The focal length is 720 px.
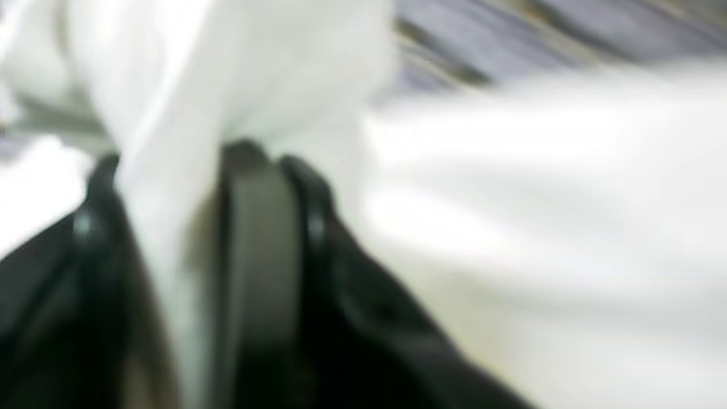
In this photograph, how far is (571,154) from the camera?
0.684ft

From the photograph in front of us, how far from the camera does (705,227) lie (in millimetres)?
202

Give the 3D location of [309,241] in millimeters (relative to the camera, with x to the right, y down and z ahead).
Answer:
(-8, 5, 98)

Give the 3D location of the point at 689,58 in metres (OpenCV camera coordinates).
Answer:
(0.086, -0.039, 0.226)

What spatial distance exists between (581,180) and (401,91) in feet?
0.18

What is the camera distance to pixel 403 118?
0.21 m

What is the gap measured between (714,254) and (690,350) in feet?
0.08

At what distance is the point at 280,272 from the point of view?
0.09 metres

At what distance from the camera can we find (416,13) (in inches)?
9.14

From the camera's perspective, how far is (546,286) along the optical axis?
0.19 meters

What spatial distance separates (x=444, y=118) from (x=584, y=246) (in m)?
0.05

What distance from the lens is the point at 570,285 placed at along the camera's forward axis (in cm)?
19.4

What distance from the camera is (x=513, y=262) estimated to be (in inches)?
7.55

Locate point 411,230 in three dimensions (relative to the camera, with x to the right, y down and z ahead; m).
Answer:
(0.011, 0.007, 0.191)

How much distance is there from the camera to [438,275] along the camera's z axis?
186 millimetres
